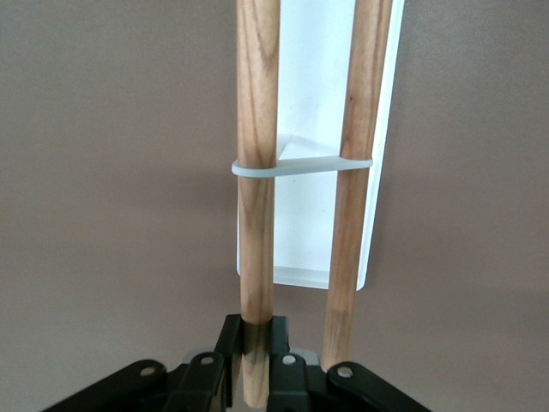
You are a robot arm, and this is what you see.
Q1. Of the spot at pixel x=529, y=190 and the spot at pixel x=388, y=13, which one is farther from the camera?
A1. The spot at pixel x=529, y=190 is farther.

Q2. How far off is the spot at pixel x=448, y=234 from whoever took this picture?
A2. I'd estimate 25.1 centimeters.

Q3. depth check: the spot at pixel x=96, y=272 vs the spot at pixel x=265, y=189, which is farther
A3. The spot at pixel x=96, y=272 is farther.

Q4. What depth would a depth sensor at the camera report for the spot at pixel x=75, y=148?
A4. Looks like 27.0 centimeters.

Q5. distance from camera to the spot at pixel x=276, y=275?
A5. About 27.7 centimeters.

